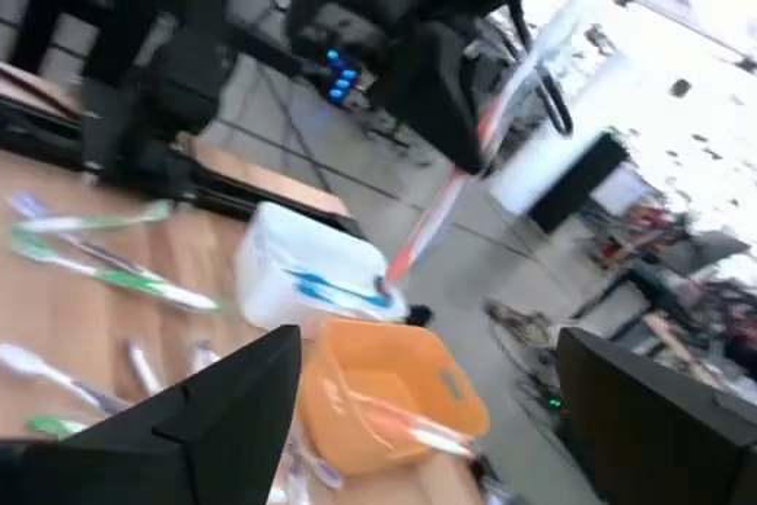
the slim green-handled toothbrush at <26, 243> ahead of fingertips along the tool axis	294 millimeters.
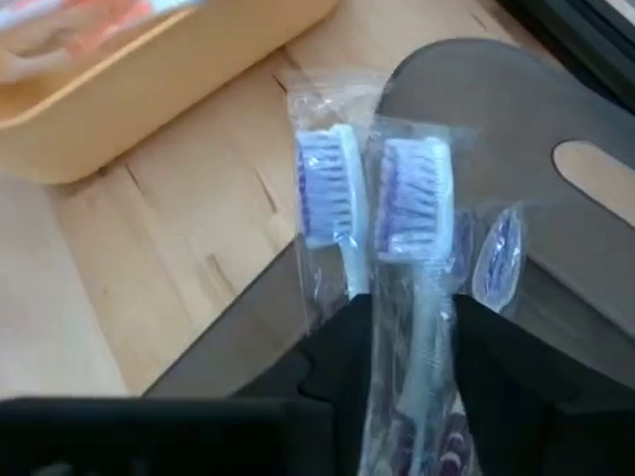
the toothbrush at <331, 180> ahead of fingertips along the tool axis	9 millimeters.
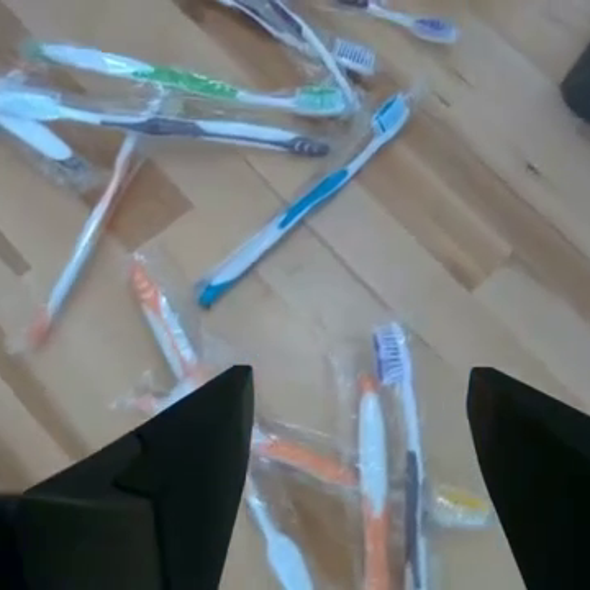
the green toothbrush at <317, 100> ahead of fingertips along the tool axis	246 millimeters.
